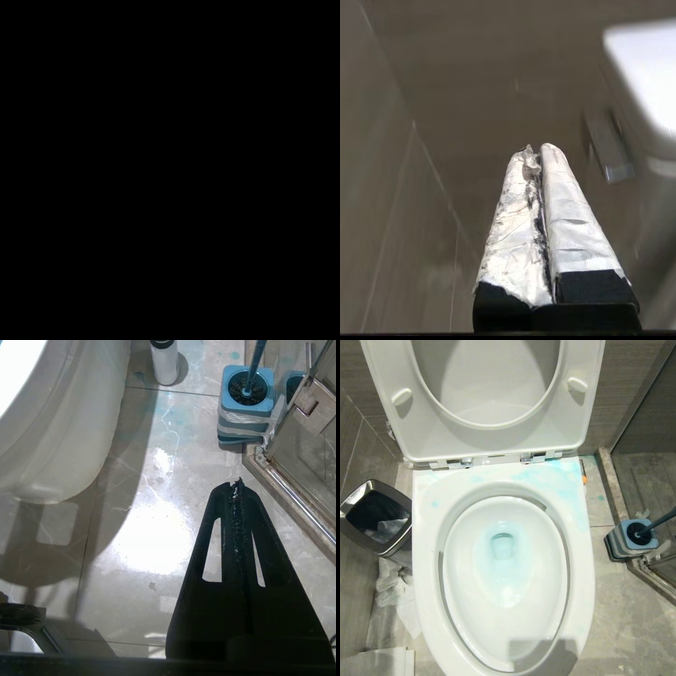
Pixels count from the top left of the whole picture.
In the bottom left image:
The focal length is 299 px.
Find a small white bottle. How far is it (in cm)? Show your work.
Pixel: (164, 361)
Edges: (153, 363), (178, 360)
Span in the image = sqrt((178 - 153)^2 + (363 - 360)^2) = 25 px
True span: about 6.2 cm
Distance from the camera = focal length * true span / span in the image = 299 * 6.2 / 25 = 74.2 cm
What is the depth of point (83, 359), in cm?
45.7
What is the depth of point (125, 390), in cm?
76.2
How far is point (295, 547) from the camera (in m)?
0.685
